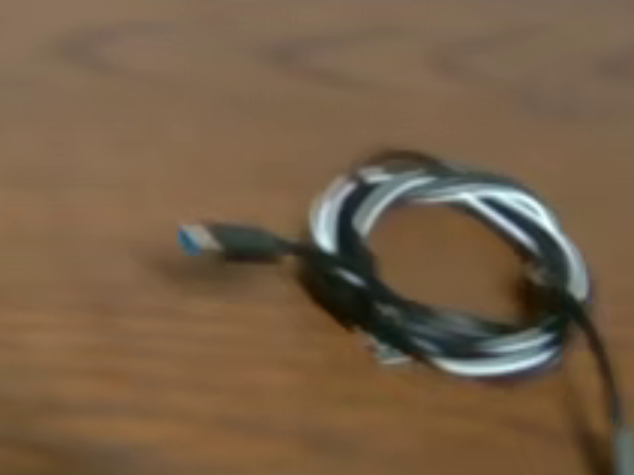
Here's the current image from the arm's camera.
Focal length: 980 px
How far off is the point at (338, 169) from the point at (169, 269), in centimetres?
10.9
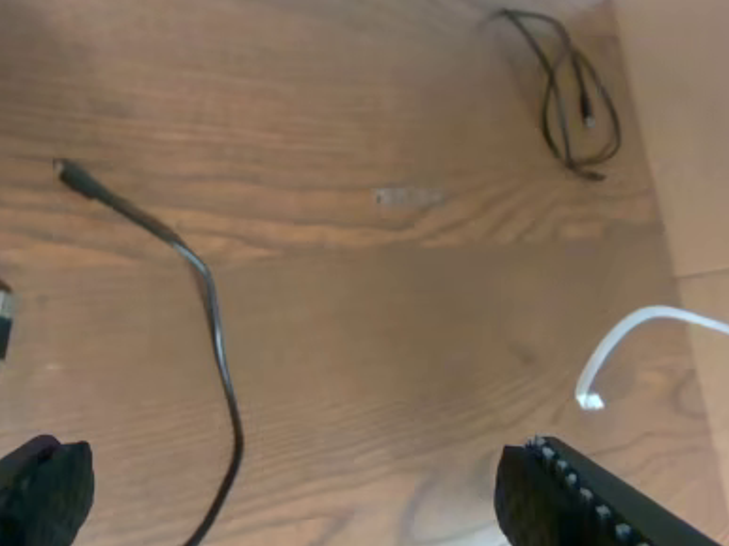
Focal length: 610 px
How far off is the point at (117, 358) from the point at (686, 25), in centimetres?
83.7
